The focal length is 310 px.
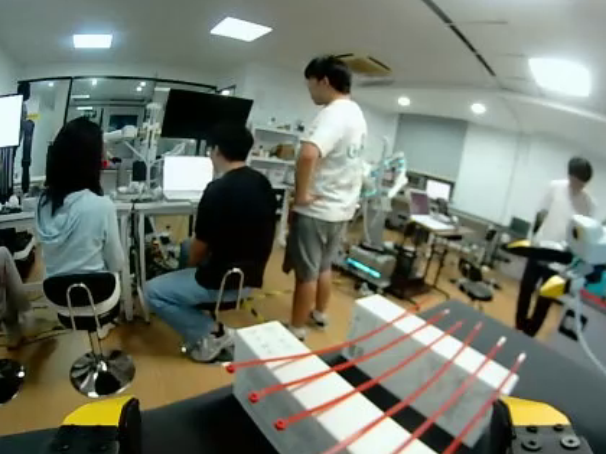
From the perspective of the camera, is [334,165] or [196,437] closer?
[196,437]

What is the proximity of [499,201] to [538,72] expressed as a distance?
2747 mm

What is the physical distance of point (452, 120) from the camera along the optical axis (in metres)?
5.057

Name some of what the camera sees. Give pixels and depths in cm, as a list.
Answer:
- blocks [338,435]: 20.9 cm

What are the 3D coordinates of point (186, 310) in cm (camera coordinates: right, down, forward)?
(-55.9, 38.4, 134.7)

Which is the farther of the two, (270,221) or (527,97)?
(527,97)

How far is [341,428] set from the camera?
218 millimetres

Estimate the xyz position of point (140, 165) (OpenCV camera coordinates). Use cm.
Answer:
(-153.2, -63.3, 258.2)

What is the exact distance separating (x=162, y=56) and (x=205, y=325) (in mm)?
4579

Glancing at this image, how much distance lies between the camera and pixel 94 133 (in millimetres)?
913

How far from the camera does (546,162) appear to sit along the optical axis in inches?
141.25

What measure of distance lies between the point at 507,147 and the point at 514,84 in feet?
5.893

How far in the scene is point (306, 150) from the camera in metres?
1.429

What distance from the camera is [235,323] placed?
1.863 m

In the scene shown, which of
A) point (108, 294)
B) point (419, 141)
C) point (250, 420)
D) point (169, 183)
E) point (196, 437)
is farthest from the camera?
point (419, 141)

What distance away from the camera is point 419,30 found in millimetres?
2397

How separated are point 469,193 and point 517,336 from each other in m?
4.988

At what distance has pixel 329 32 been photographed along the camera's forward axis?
2.936 metres
